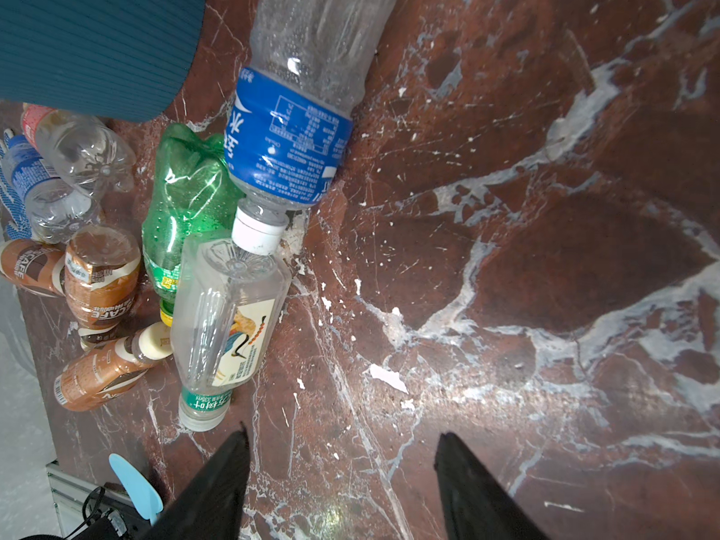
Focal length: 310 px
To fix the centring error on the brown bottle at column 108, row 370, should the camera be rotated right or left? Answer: Left.
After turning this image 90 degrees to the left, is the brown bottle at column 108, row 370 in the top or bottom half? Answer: Bottom.
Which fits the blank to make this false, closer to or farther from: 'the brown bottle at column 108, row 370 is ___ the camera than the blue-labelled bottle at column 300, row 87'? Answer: Closer to.
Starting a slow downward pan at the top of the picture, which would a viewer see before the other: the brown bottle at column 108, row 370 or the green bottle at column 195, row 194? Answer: The green bottle.
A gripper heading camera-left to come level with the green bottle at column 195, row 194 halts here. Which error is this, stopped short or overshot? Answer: Stopped short.
